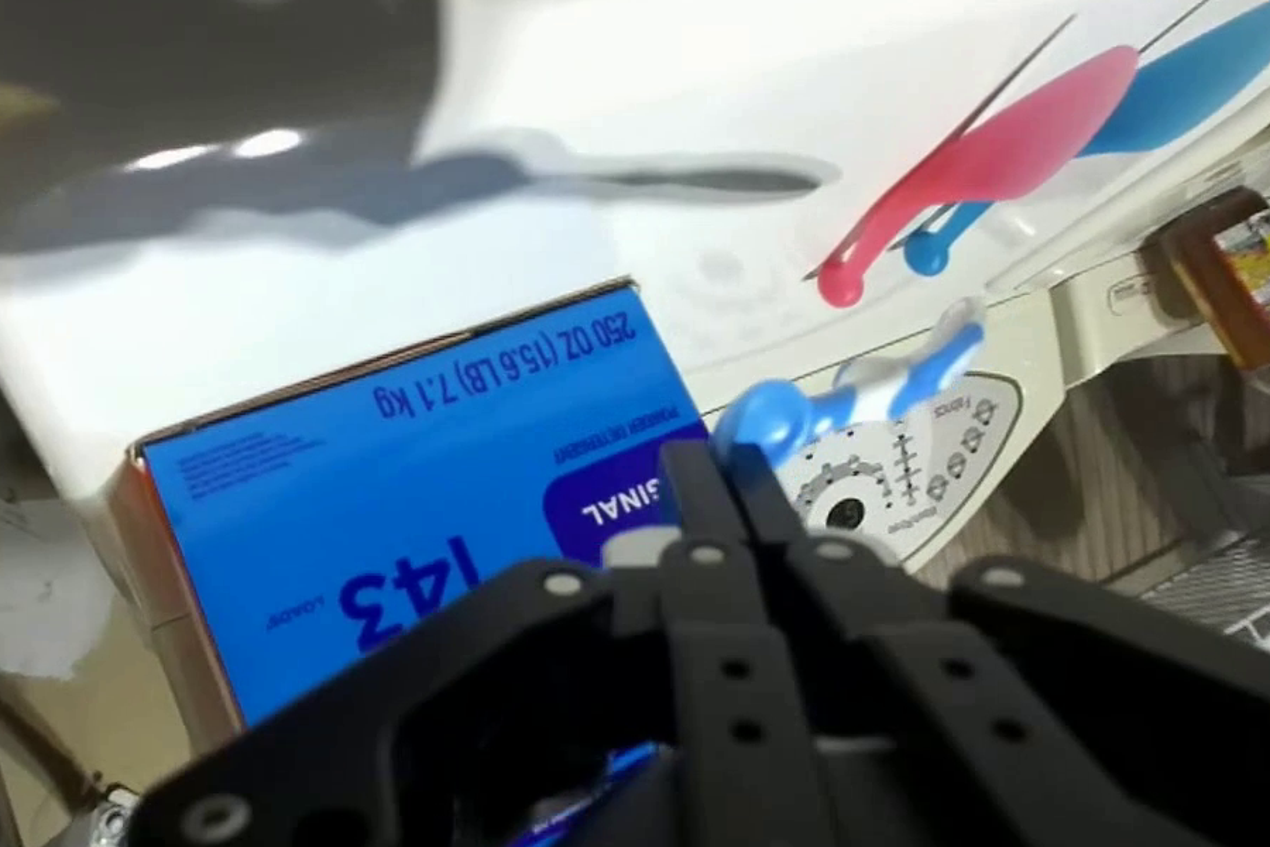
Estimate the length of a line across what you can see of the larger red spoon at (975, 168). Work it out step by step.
Real size ~ 2.3 cm
Edge pixels: (957, 139), (995, 200)
Apparent size = sqrt((995 - 957)**2 + (200 - 139)**2) = 72 px
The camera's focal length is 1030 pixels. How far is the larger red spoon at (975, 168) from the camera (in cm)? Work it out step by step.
Distance = focal length * real size / apparent size = 1030 * 2.3 / 72 = 32.9 cm
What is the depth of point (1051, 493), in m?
1.153
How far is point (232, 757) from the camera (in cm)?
9.2
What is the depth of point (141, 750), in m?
0.921
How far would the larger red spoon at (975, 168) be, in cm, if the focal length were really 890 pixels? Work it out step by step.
Distance = focal length * real size / apparent size = 890 * 2.3 / 72 = 28.4 cm
